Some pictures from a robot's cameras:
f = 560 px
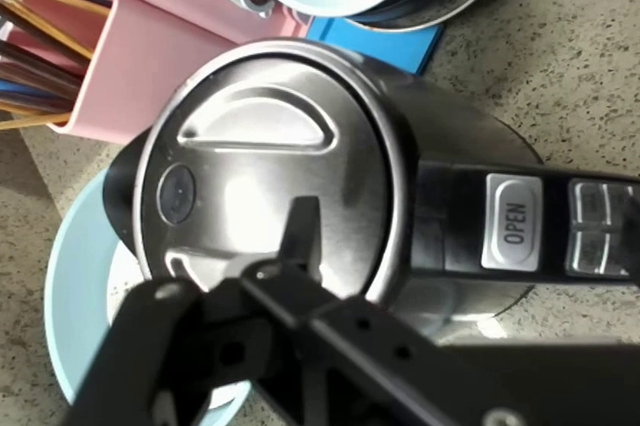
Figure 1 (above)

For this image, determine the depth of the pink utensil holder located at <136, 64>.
roughly 370 millimeters

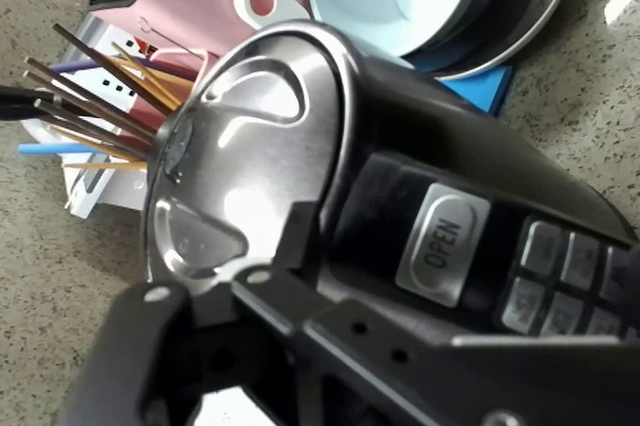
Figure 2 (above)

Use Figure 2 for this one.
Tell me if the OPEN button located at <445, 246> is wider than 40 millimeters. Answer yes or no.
no

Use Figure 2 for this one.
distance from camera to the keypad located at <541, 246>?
roughly 147 millimeters

